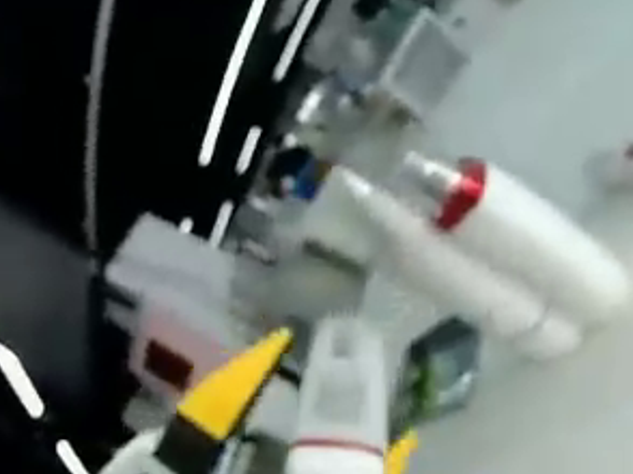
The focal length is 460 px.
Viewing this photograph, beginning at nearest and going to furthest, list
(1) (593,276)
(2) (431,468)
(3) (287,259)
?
(1) (593,276)
(2) (431,468)
(3) (287,259)

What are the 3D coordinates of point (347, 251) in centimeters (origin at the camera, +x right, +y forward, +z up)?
(1.9, 27.6, -0.8)

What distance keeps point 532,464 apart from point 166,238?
430.5cm

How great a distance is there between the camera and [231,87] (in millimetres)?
4098

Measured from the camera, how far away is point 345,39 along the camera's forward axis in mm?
3558

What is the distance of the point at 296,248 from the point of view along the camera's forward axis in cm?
356.1

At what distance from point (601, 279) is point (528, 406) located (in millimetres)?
103

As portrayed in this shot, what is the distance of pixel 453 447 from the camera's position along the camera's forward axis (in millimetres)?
325

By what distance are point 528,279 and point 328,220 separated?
120 mm

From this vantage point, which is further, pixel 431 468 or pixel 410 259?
pixel 431 468

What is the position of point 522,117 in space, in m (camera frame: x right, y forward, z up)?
(0.264, 0.545, 0.166)

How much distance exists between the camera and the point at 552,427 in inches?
9.25

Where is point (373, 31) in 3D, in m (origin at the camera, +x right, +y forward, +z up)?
(0.441, 3.425, 1.681)

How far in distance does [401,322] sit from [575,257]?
39.2cm

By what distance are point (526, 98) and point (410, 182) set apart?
0.435m

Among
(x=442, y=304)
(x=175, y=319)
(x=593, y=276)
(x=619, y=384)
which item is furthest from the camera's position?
(x=175, y=319)

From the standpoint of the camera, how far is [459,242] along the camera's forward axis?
0.238 metres

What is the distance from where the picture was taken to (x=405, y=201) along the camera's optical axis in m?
0.248

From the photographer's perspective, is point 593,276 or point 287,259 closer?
point 593,276

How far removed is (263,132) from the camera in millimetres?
4248

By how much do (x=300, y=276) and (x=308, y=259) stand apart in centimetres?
16.3

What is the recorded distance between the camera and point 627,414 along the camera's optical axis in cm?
18.5
